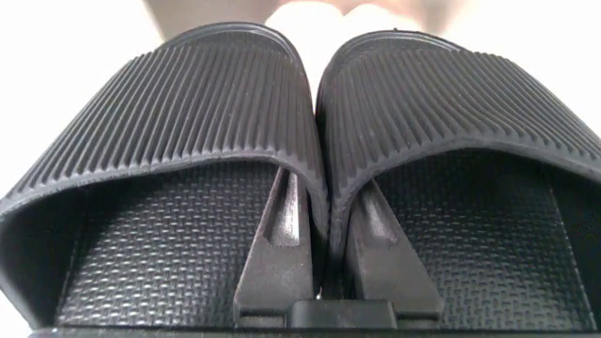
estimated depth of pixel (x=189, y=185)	5 in.
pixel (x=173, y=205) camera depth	5 in.
